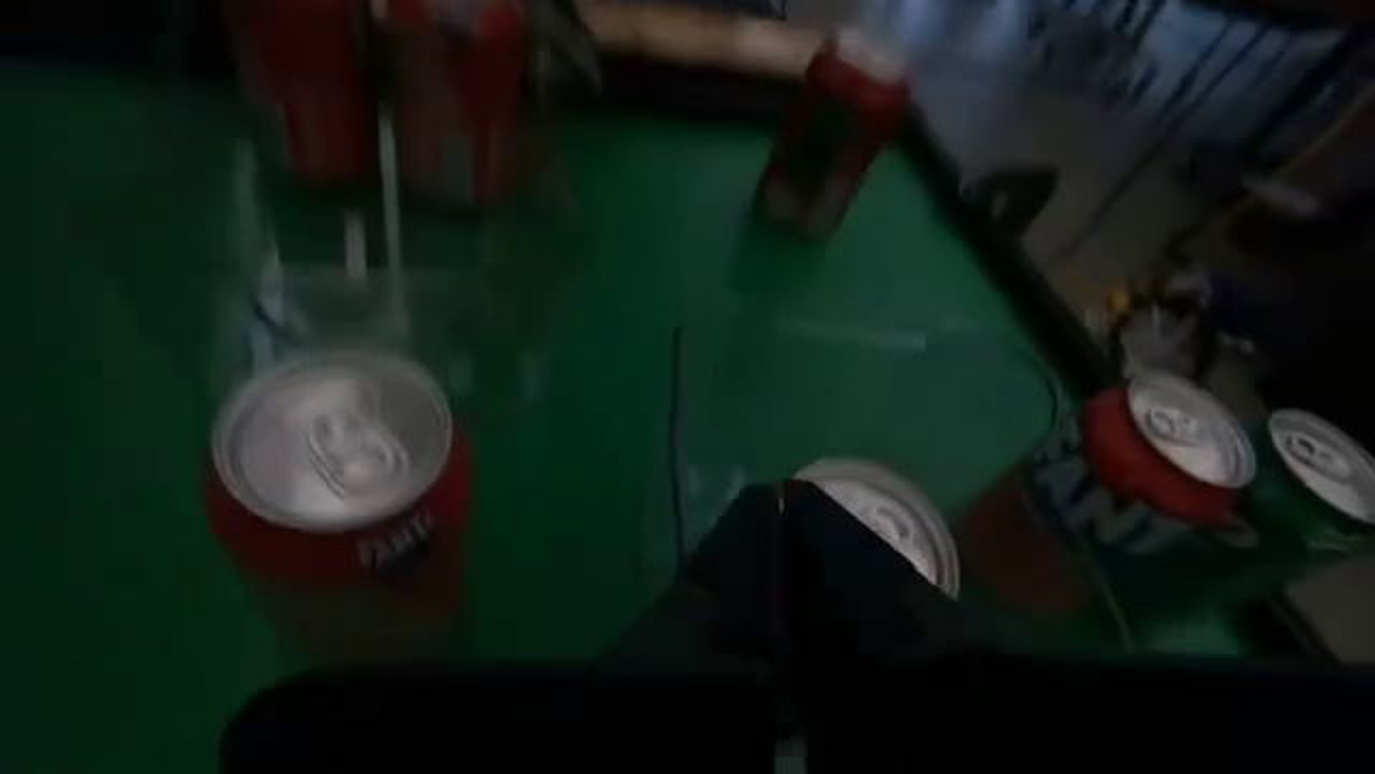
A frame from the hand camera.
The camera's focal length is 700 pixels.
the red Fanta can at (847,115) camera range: 42.4 centimetres.
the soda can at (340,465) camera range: 17.3 centimetres.
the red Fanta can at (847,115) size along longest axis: 12.0 centimetres.
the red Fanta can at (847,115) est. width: 6.1 centimetres.
